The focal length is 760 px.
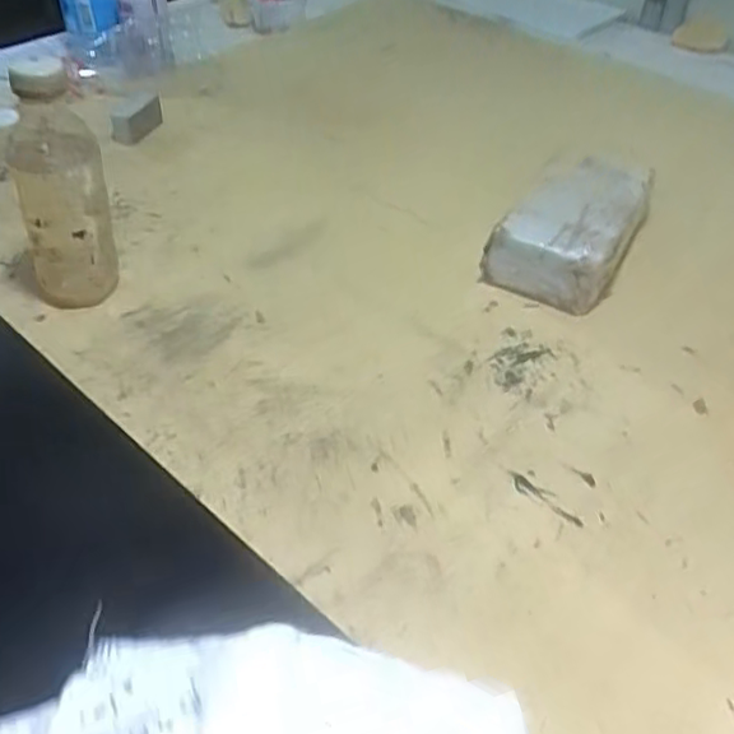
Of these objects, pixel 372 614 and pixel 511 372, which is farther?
pixel 511 372

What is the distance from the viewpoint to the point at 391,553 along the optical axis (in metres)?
0.510

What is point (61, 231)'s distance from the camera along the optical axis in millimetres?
666

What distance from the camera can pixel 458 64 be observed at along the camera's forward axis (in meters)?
1.151

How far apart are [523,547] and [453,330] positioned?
8.89 inches

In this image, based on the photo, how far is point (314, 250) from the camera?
2.416 ft

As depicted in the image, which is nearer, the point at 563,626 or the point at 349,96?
the point at 563,626

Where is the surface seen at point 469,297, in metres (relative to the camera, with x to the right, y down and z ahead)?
(0.096, -0.065, 0.715)

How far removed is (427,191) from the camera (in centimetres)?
113.8

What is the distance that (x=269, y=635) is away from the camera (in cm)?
35.9

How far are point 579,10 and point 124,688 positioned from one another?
1236 millimetres

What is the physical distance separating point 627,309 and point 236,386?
36.7 cm

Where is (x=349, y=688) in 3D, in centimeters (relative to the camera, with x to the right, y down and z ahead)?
(-0.8, 14.8, 34.9)

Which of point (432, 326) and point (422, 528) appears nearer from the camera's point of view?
point (422, 528)

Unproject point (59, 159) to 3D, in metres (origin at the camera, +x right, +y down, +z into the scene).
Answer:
(-0.249, -0.167, 0.616)

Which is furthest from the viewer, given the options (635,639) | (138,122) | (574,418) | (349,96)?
(349,96)

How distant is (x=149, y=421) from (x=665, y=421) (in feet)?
1.344

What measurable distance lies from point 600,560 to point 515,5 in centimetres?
100.1

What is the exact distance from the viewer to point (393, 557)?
509 millimetres

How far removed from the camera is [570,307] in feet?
2.278

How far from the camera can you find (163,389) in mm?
625

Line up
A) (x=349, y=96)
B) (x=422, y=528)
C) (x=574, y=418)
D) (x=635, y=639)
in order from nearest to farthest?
(x=635, y=639) → (x=422, y=528) → (x=574, y=418) → (x=349, y=96)

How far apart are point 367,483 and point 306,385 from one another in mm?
112
